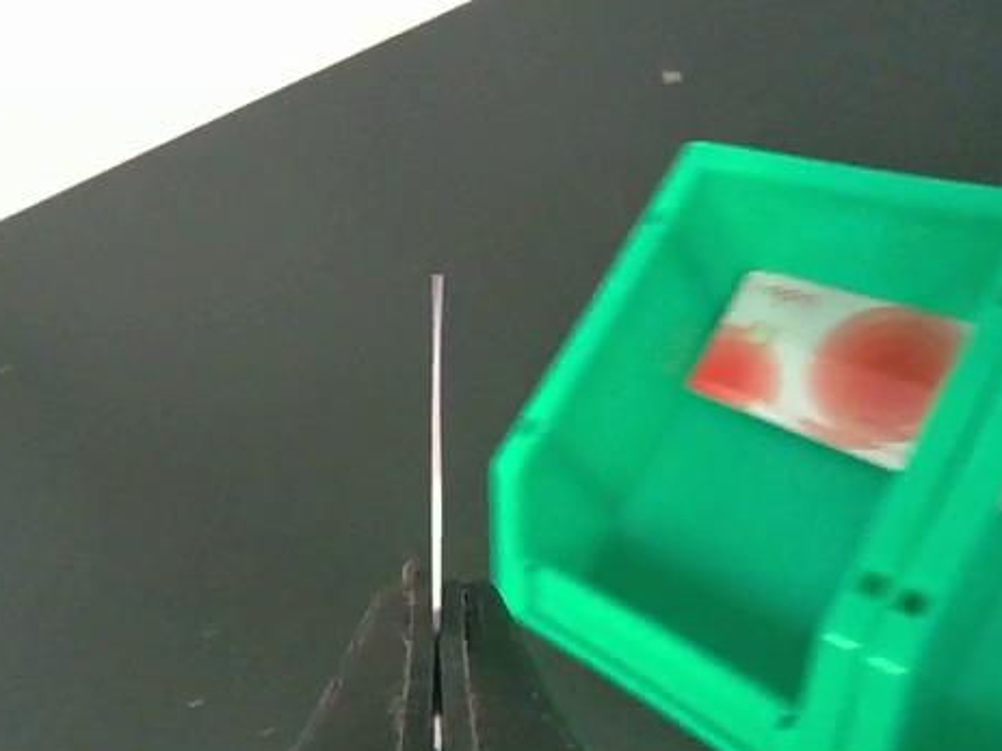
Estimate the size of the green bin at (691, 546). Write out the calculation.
Actual span ≈ 18.3 cm
Edge pixels: (634, 690), (856, 169)
Span in pixels = √((856 - 634)² + (690 - 169)²) = 566 px
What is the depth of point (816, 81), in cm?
39.3
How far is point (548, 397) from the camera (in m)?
0.288
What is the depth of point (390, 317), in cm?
45.9
